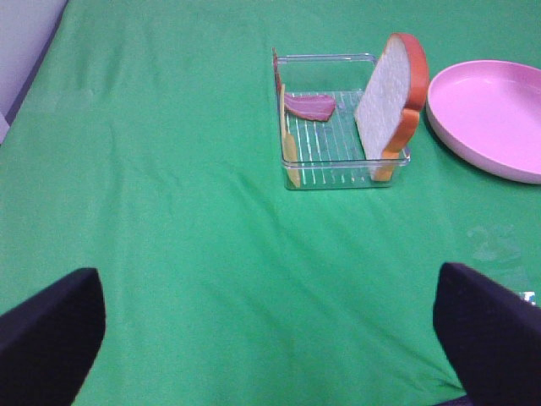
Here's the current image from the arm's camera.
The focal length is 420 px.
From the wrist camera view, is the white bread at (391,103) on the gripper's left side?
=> No.
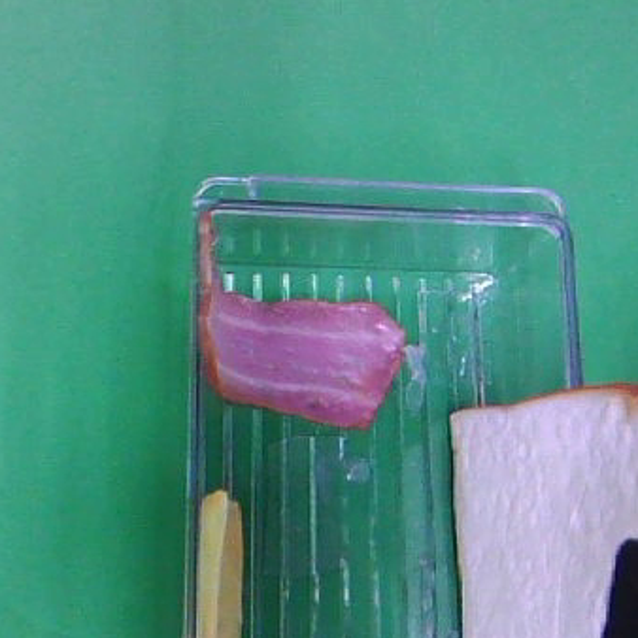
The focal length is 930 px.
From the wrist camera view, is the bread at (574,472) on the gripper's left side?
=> No.
